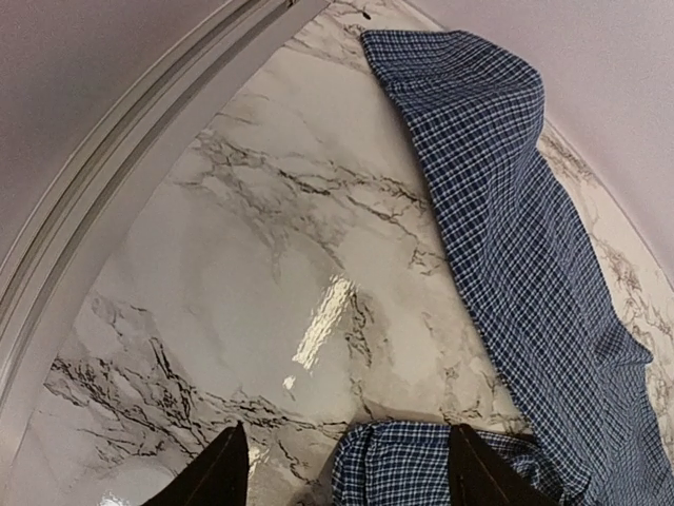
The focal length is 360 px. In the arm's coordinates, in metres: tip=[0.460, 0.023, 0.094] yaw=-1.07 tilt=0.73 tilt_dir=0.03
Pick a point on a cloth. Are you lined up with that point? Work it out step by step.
Cloth: pixel (562, 352)
Going straight down, the gripper lands at: (287, 399)
Error right in the picture ≈ 0.195 m
Error up in the picture ≈ 0.009 m
Picture right, in the arm's axes = (cos(yaw), sin(yaw)) = (cos(-1.07), sin(-1.07)) = (0.480, -0.877)
Picture up, in the arm's axes = (-sin(yaw), cos(yaw)) = (0.877, 0.480)
Move = error right · picture right + error up · picture up = 0.195 · (0.480, -0.877) + 0.009 · (0.877, 0.480) = (0.101, -0.167) m
Goal = tip + move = (0.460, 0.023) + (0.101, -0.167) = (0.561, -0.144) m
Length of the move = √(0.101² + (-0.167)²) = 0.195 m
Lined up (within 0.02 m)? 0.195 ≥ 0.02, so no
